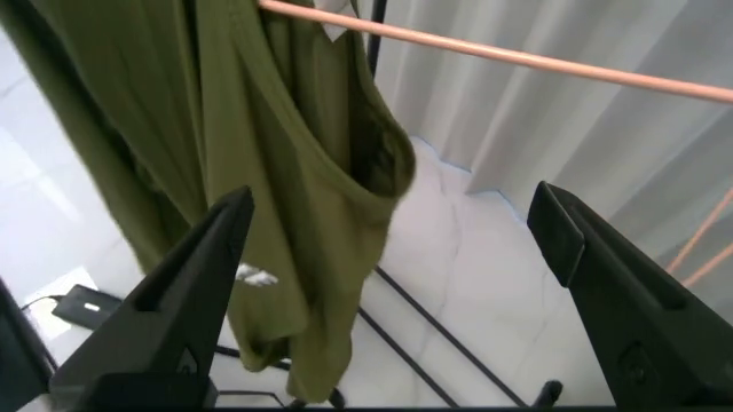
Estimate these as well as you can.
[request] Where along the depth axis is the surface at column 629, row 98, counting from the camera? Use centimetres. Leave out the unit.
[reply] 92.8
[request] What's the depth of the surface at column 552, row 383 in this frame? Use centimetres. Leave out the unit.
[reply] 105.8
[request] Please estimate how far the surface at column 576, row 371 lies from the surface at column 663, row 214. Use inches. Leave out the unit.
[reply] 20.7
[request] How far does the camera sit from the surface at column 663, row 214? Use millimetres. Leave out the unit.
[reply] 1025
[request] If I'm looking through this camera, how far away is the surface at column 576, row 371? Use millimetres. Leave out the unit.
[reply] 1104
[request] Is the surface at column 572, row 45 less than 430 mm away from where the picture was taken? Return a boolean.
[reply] False
